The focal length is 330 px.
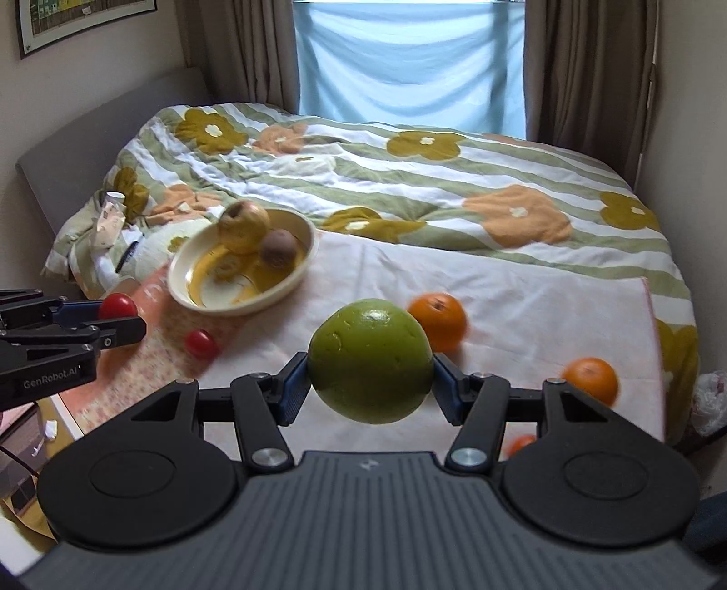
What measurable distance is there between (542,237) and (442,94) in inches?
39.70

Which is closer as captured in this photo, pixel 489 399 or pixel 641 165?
pixel 489 399

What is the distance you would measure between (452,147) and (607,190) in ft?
1.800

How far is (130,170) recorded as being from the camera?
3.169ft

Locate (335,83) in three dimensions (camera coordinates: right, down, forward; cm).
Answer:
(-15.9, -98.9, 150.6)

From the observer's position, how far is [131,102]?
1.067m

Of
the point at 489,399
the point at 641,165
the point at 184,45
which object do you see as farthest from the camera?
the point at 184,45

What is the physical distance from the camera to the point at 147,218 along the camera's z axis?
3.031 ft

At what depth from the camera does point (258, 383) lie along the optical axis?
0.097 metres

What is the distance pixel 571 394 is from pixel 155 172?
131.4 centimetres

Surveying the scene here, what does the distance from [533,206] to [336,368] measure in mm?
851

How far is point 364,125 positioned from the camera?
122.1 centimetres

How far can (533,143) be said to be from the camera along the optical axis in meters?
1.131

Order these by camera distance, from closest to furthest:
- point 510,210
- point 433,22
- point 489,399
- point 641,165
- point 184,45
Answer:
1. point 489,399
2. point 510,210
3. point 641,165
4. point 433,22
5. point 184,45

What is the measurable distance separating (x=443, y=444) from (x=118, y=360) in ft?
1.221

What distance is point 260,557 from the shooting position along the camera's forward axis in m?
0.033

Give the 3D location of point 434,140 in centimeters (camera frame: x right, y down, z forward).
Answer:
(23.6, -48.4, 110.1)

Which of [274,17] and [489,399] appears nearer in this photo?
[489,399]

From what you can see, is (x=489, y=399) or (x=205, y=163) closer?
(x=489, y=399)

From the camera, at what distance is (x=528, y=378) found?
281 millimetres

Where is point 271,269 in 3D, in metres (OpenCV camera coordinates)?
(-0.118, -0.012, 0.410)

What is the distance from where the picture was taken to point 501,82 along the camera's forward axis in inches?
49.81

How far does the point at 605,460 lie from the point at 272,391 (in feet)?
0.305
